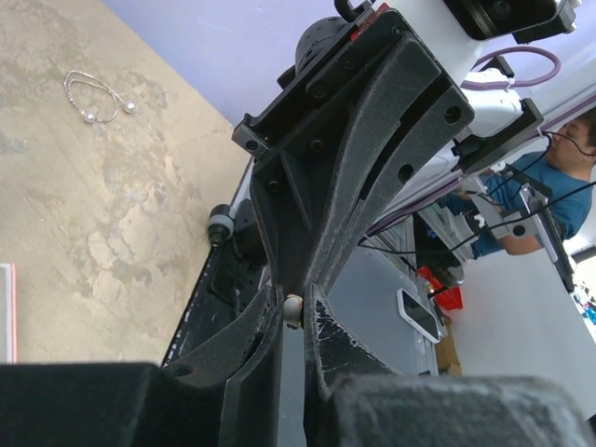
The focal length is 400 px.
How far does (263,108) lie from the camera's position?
0.76 meters

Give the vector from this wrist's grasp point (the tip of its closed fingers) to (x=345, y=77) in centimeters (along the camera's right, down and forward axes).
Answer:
(2.2, -9.0, 2.5)

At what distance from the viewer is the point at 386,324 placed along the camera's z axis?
80.1 centimetres

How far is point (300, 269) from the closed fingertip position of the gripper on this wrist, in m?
0.01

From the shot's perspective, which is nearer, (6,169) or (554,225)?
(6,169)

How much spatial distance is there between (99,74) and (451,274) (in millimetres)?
1579

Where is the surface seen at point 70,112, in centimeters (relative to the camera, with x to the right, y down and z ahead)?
(-27.8, -13.6, 49.8)

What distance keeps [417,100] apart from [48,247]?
38.1cm

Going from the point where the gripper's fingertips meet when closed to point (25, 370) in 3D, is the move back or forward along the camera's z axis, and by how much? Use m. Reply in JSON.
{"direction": "back", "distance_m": 0.114}

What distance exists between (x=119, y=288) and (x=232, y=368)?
1.317 feet

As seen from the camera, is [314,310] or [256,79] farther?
[256,79]

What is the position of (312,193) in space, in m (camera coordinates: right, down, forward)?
(0.007, -0.013, 0.178)

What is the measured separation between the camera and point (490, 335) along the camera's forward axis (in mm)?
2582

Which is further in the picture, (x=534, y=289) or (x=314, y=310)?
(x=534, y=289)

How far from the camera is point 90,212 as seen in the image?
0.45 m

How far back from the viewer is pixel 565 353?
87.50 inches

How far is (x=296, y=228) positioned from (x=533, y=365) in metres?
2.68

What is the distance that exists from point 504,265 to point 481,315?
41.7 cm

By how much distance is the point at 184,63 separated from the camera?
0.72 m

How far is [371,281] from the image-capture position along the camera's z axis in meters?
0.84

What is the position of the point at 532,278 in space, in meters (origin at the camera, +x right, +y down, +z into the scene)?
(1.592, 0.376, 2.630)

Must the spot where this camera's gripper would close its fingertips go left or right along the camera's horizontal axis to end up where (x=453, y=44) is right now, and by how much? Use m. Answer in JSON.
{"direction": "right", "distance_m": 0.072}

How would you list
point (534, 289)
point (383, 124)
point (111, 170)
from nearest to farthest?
point (383, 124), point (111, 170), point (534, 289)

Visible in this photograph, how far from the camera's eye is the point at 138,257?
1.538 feet

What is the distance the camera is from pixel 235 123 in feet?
2.58

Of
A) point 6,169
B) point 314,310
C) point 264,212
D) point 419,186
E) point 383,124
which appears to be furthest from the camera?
point 419,186

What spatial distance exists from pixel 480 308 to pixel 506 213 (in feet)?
7.40
